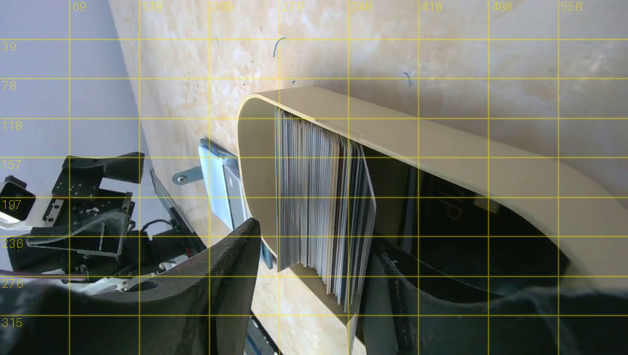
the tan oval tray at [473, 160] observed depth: 9 centimeters
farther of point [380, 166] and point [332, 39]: Point [332, 39]
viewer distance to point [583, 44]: 9 centimeters
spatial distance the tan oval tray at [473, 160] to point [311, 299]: 23 centimeters
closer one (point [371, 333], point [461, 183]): Point [461, 183]
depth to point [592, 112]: 9 centimeters
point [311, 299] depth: 29 centimeters
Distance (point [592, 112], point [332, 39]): 12 centimeters
